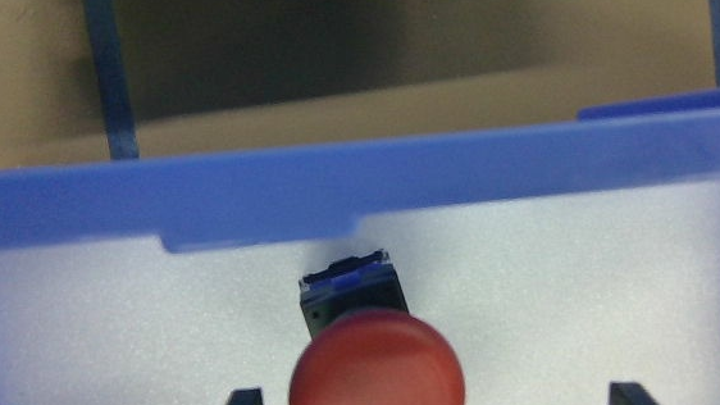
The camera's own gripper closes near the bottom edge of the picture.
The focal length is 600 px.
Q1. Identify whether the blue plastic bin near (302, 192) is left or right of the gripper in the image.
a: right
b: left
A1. b

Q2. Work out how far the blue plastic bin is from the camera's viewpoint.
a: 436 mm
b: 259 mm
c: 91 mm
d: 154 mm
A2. c

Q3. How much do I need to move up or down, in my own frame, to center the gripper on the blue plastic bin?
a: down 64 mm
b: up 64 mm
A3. b

